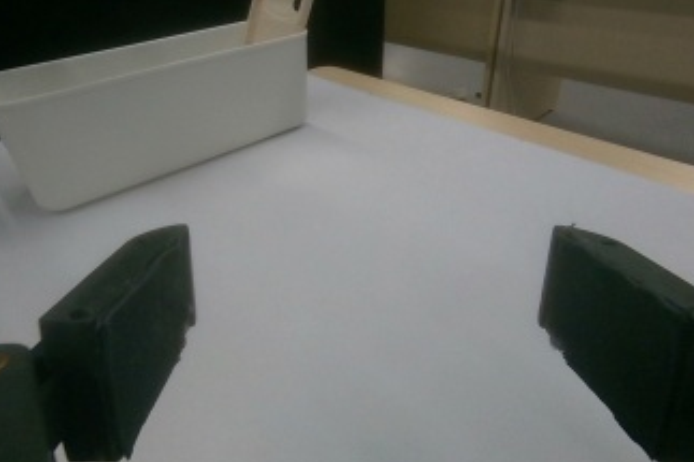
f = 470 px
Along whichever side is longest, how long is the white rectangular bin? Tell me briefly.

I'd say 25.4 cm.

